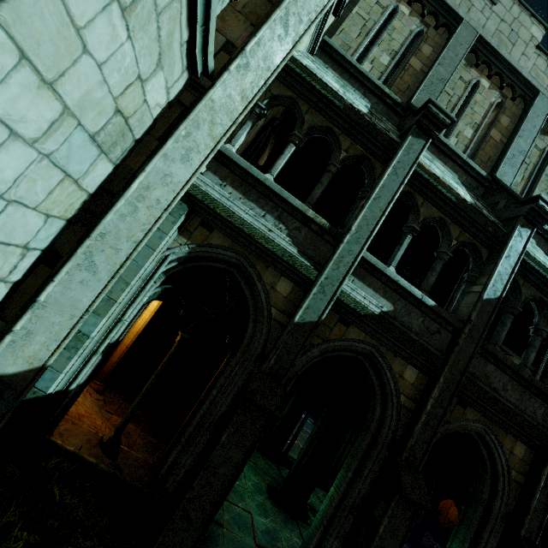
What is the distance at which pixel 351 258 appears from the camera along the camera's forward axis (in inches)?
207

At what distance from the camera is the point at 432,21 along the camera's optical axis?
802cm

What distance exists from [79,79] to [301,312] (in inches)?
163

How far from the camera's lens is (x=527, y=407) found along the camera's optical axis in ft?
20.1

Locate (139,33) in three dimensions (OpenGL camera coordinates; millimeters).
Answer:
(-1209, 2154, -2457)

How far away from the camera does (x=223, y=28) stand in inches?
151

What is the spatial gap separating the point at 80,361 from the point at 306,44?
8169mm

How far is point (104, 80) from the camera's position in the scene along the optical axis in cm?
245

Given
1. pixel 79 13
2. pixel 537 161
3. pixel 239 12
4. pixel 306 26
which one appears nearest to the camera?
pixel 79 13

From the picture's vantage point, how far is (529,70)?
8375 mm

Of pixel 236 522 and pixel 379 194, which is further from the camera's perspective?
pixel 236 522

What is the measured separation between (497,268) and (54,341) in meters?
7.93

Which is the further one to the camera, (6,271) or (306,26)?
(306,26)

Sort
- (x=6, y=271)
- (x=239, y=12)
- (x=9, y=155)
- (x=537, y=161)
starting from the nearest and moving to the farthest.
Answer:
1. (x=9, y=155)
2. (x=6, y=271)
3. (x=239, y=12)
4. (x=537, y=161)

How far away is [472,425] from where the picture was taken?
5938mm

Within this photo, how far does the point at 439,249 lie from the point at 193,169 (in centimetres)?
553

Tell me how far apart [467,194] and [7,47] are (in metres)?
8.00

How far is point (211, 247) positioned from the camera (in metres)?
4.98

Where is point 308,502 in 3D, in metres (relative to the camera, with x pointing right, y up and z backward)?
(1.11, -7.29, -8.75)

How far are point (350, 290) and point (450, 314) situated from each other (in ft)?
7.52

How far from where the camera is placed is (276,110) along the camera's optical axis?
808 cm

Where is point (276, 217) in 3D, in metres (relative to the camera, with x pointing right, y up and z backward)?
(0.06, 1.09, -5.26)

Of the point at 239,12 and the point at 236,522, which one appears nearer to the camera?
the point at 239,12
